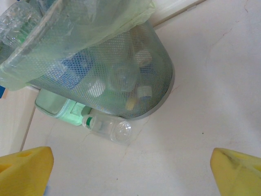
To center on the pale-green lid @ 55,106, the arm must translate left.
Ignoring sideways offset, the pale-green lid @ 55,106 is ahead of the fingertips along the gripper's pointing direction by 34 cm.
